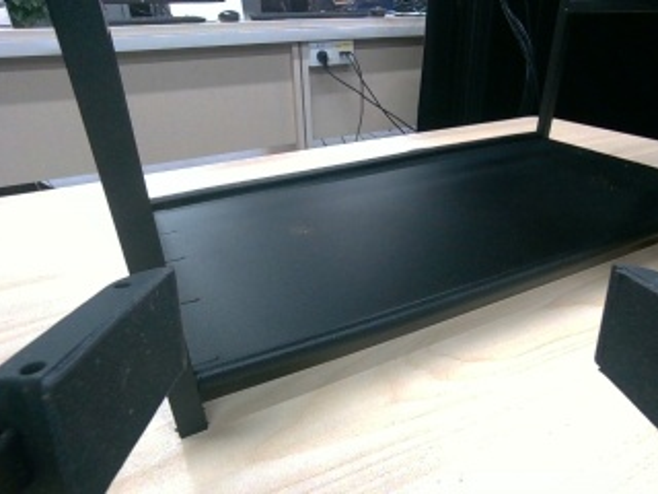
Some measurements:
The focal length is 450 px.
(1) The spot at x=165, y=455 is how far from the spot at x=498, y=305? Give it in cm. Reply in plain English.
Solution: roughly 15.2 centimetres
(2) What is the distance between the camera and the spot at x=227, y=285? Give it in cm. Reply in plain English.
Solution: It's roughly 20.5 centimetres from the lens.
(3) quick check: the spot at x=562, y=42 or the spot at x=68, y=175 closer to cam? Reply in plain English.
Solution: The spot at x=562, y=42 is the nearer one.
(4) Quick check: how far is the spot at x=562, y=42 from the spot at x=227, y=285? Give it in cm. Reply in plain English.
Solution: About 34.6 centimetres, straight-line.
